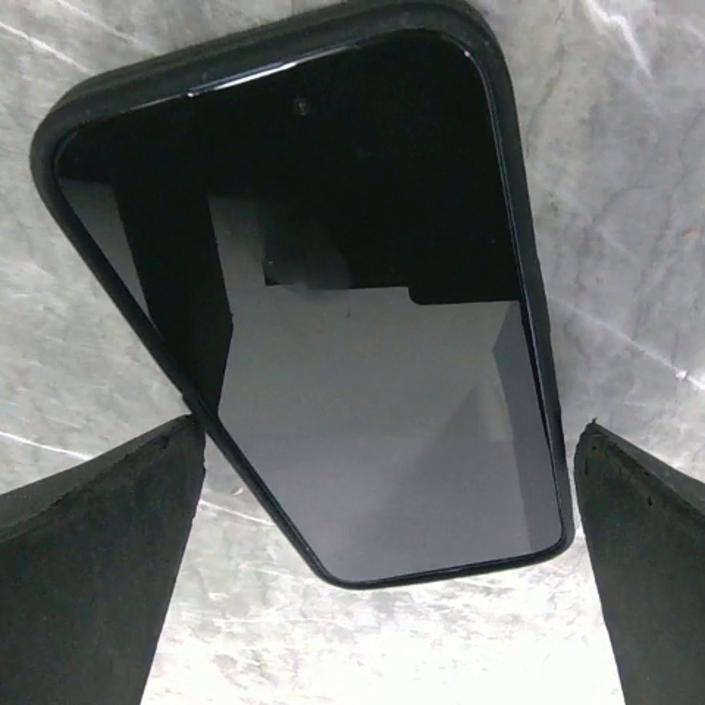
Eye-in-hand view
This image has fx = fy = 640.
In gripper-forward terms, how far away is the black phone case @ 175,74 from the tips? A rough figure will do.
1 cm
Relative to the gripper, is the black phone case @ 175,74 on the left?
yes
